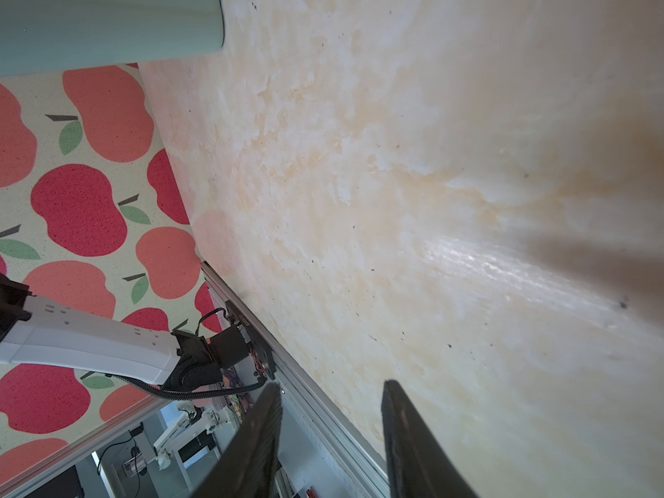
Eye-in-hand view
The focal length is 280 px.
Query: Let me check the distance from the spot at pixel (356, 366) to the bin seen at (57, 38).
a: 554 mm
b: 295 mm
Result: b
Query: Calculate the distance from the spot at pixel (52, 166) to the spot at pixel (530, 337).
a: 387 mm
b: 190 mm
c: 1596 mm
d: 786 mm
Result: d
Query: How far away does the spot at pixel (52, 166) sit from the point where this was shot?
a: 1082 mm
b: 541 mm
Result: b
